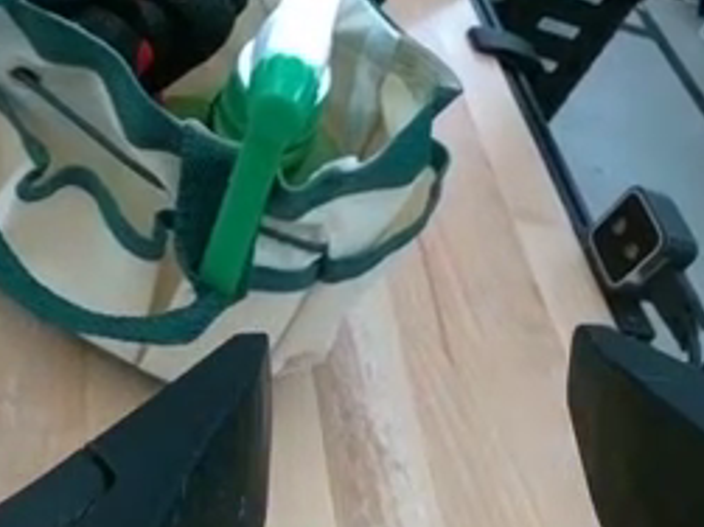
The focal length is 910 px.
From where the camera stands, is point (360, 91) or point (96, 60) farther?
point (360, 91)

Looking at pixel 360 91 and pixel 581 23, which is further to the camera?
pixel 581 23

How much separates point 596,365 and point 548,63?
877 millimetres

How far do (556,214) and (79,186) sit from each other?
0.34 metres

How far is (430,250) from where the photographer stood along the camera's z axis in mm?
474

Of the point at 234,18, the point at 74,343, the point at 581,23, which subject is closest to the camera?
the point at 234,18

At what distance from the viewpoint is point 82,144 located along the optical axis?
26.0 centimetres

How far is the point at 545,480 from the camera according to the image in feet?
1.31

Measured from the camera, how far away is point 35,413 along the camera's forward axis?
1.063ft

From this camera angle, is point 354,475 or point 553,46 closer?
point 354,475

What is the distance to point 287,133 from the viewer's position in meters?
0.21

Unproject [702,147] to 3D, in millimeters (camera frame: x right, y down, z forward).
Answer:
(1098, -369, 2850)

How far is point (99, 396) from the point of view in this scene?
0.34 meters

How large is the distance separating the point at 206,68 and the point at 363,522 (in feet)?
0.58

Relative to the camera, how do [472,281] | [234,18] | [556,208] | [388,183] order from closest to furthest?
[388,183] → [234,18] → [472,281] → [556,208]

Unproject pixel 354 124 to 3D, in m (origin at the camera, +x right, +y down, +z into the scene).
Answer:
(0.001, -0.049, 0.316)

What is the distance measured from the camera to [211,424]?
8.0cm

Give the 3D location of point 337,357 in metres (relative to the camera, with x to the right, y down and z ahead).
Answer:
(-0.007, 0.040, 0.401)

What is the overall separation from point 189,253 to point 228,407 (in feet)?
0.54

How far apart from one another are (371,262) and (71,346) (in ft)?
0.43

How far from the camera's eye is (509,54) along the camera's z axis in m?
0.67

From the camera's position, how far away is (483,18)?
69.8 centimetres

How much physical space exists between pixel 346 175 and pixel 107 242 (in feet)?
0.25
